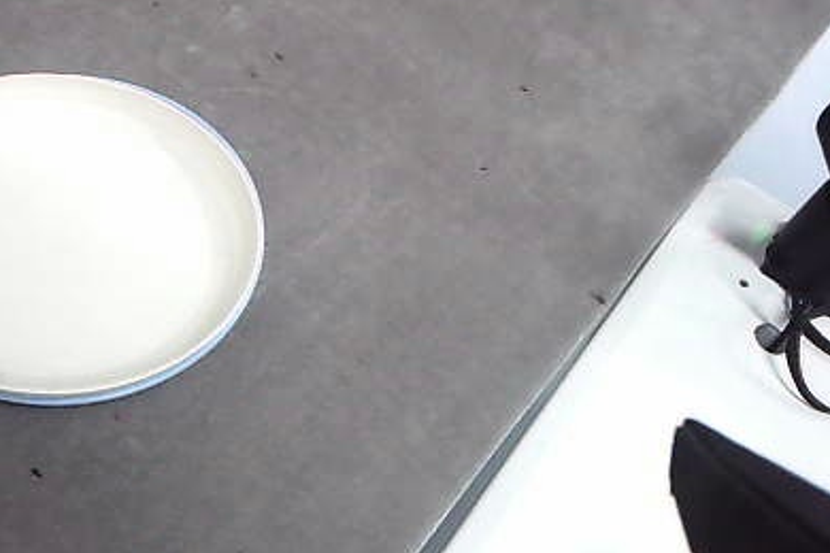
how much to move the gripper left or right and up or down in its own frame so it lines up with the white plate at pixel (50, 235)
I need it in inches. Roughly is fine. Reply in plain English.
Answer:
It's 6 inches to the left and 4 inches down in the gripper's frame.
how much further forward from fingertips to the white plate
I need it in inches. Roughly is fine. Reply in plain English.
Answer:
It's 14 inches.
